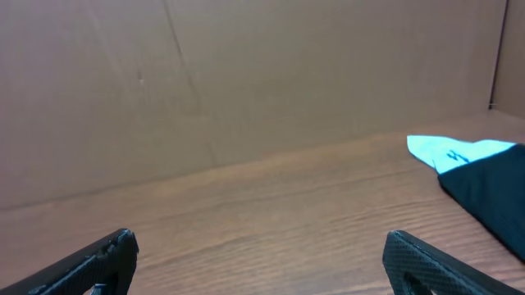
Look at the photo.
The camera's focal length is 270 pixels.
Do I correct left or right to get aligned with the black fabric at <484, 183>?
right
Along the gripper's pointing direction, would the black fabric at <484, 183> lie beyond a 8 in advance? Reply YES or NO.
YES
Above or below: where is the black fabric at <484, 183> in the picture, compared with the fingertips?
above
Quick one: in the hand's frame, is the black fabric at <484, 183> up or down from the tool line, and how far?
down 5.4 in
